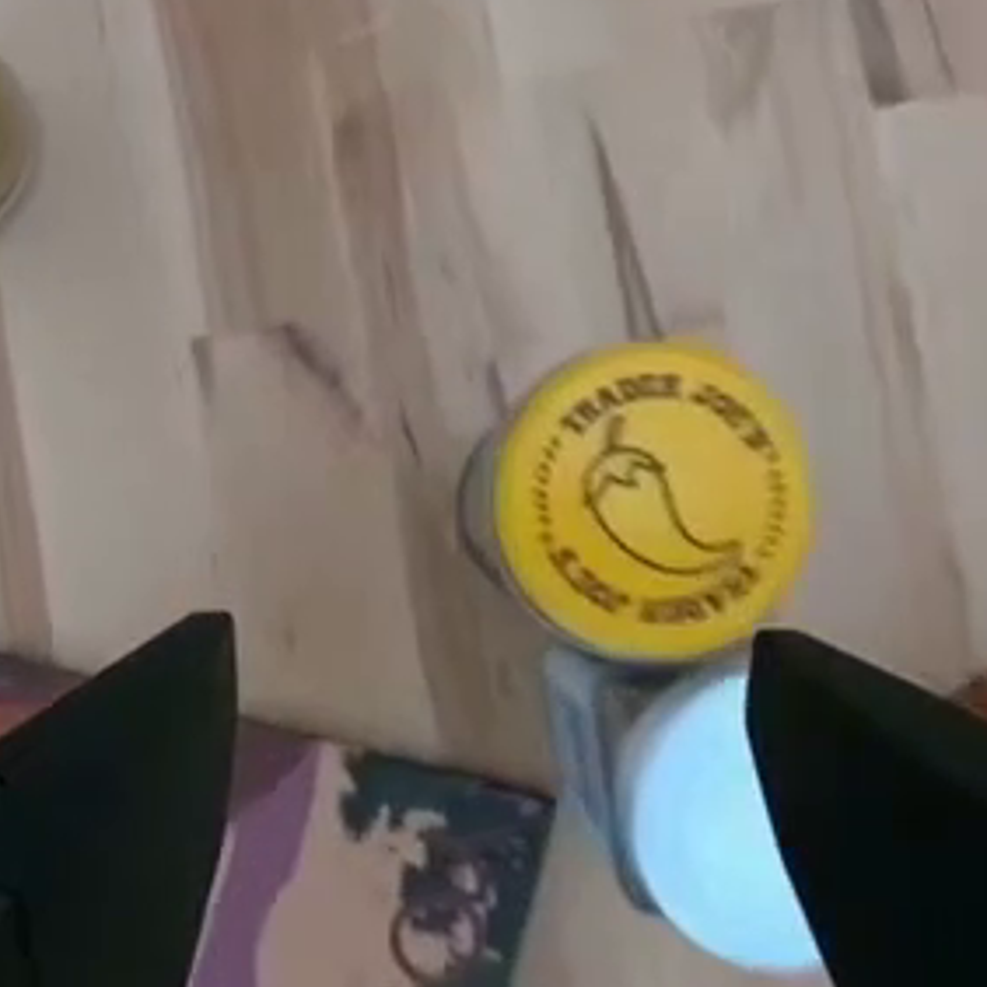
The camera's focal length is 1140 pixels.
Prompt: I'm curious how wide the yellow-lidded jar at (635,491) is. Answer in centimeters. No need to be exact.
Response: My estimate is 5 cm.

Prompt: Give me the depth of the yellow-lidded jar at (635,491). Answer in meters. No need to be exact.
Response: 0.17 m.

